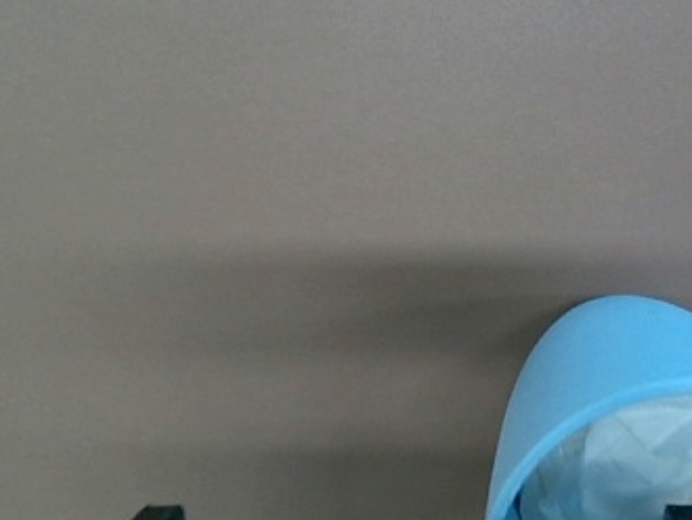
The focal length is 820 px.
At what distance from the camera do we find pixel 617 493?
0.180 metres

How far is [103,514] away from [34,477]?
26 mm

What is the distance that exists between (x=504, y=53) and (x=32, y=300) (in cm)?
16.5

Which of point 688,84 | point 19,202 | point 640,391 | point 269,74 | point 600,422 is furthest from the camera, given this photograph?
point 19,202

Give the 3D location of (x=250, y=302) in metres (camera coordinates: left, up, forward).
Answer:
(0.028, -0.013, 0.260)

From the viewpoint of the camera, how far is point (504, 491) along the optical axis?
148 mm

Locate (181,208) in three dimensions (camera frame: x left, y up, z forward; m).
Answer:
(0.049, 0.016, 0.257)

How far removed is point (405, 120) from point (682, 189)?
0.277 ft

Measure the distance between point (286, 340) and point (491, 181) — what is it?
81 millimetres

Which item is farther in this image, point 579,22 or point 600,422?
point 579,22

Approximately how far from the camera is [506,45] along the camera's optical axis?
0.228 metres

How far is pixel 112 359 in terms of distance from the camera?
0.895 ft

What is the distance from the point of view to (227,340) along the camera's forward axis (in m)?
0.264

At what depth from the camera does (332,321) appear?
0.257 meters

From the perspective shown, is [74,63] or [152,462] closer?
[74,63]

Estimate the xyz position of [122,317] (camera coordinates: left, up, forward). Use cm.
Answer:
(6.8, -1.8, 26.9)

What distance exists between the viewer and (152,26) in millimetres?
246

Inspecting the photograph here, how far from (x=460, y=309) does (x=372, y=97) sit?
0.069 metres

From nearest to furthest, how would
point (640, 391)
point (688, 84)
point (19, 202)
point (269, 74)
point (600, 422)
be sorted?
1. point (640, 391)
2. point (600, 422)
3. point (688, 84)
4. point (269, 74)
5. point (19, 202)

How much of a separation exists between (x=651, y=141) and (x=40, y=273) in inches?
7.54

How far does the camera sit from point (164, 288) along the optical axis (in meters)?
0.264

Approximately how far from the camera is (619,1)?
21.9cm
